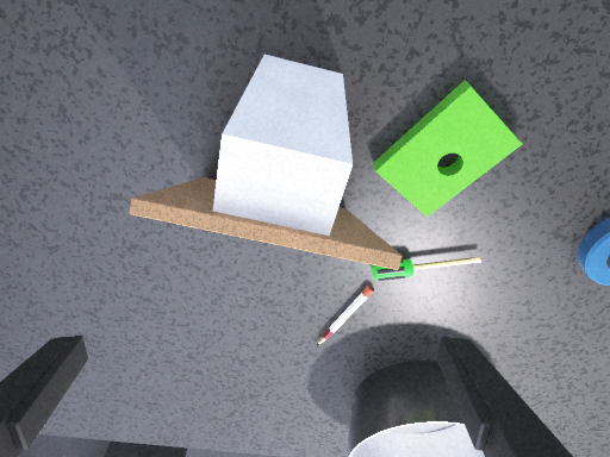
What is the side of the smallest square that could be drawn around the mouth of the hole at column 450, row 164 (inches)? 0.9
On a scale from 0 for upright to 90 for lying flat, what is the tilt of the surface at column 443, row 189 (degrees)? 90
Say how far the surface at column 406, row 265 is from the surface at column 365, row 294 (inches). 2.7
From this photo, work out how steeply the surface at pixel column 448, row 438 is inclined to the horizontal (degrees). 79
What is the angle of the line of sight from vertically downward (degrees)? 35
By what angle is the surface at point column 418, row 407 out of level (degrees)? 85
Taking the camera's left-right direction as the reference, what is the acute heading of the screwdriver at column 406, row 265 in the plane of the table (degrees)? 11
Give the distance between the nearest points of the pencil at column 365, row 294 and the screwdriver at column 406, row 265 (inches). 0.8
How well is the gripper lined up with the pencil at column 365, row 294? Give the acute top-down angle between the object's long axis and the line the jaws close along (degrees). 61
